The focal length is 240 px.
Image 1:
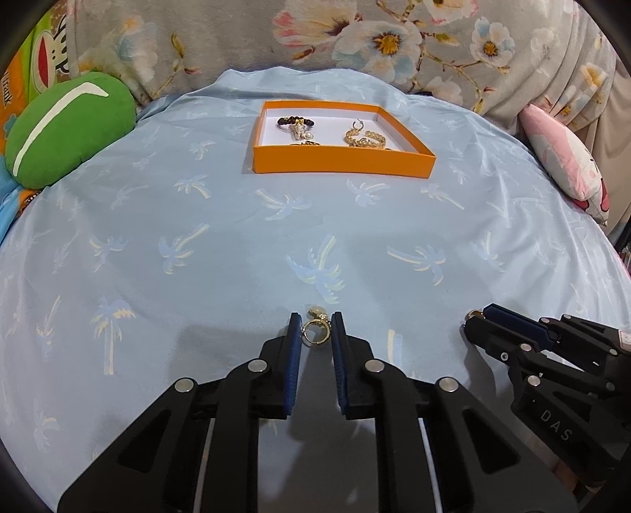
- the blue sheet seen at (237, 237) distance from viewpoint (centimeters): 17
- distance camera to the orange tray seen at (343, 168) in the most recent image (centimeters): 24
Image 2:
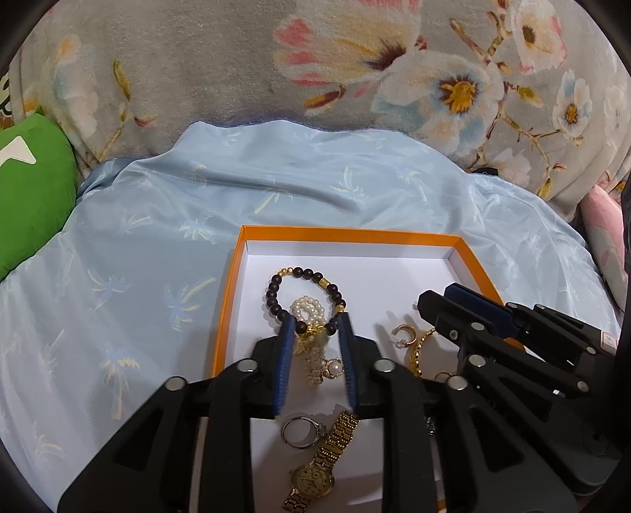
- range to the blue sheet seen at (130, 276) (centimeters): 16
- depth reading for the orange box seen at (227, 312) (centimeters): 14
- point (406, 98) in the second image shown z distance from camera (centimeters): 27
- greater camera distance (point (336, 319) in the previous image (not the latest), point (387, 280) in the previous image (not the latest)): point (387, 280) in the previous image (not the latest)
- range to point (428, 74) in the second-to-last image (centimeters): 45
